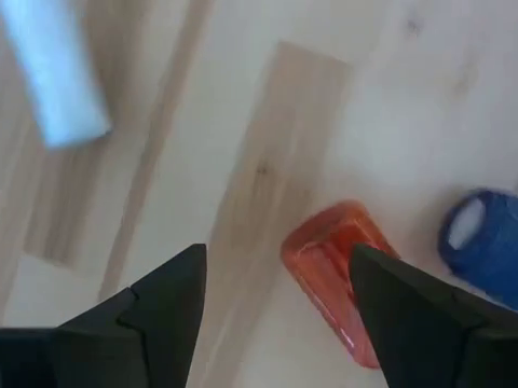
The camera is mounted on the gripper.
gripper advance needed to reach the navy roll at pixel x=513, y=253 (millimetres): 22
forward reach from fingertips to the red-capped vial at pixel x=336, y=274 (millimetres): 29
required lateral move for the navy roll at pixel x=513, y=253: right
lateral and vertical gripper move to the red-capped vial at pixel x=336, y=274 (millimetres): 27 to the right, 26 down
